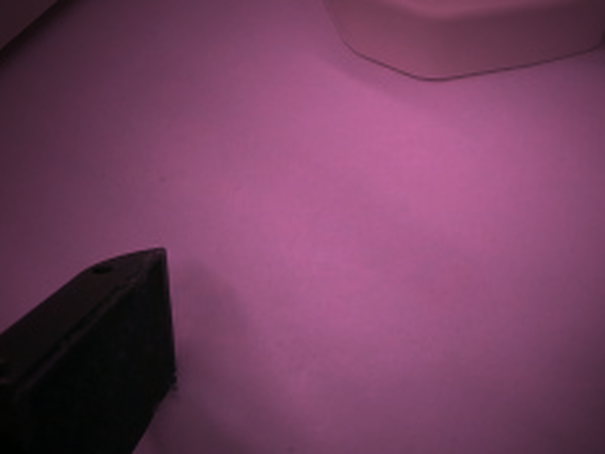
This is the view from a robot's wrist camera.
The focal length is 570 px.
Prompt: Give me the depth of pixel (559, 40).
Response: Approximately 0.120 m

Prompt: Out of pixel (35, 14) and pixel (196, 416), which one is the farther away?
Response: Pixel (35, 14)

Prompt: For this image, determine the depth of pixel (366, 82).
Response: Approximately 0.127 m

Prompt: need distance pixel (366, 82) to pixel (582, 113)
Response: Approximately 0.048 m

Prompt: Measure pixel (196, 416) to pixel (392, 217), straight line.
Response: Approximately 0.051 m

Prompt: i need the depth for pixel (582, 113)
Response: Approximately 0.117 m

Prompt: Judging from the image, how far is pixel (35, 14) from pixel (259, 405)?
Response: Approximately 0.105 m

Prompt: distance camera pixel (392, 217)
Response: Approximately 0.111 m

